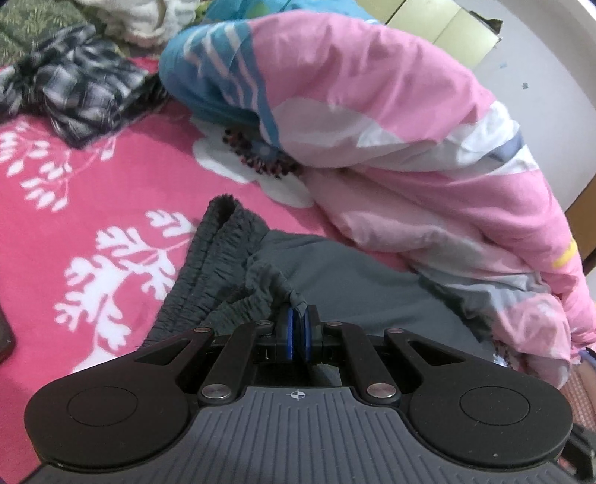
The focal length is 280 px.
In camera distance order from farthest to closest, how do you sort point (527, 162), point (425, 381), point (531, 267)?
point (531, 267), point (527, 162), point (425, 381)

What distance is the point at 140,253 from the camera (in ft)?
0.596

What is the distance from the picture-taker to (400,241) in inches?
13.57

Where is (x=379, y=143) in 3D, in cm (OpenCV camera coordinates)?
(8.4, -10.5, 26.7)

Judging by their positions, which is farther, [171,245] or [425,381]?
[171,245]

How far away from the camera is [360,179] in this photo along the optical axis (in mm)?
354

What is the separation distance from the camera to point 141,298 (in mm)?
160

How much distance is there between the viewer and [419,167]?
0.927 ft

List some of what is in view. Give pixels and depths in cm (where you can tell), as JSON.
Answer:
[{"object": "dark grey garment", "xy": [346, 287], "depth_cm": 26.5}, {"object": "black-and-white checked garment", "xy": [82, 93], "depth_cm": 19.3}, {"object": "phone", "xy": [6, 339]}]

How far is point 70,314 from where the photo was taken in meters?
0.122

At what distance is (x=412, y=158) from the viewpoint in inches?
10.93

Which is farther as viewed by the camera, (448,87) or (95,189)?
(448,87)

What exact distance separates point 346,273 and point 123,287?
0.205 meters

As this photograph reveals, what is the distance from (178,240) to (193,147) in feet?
0.533

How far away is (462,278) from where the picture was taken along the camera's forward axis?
38.7cm

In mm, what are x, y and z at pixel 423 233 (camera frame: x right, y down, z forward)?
(160, -15, 334)

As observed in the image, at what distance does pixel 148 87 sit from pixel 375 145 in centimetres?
31.1

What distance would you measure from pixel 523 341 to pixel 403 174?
415 millimetres
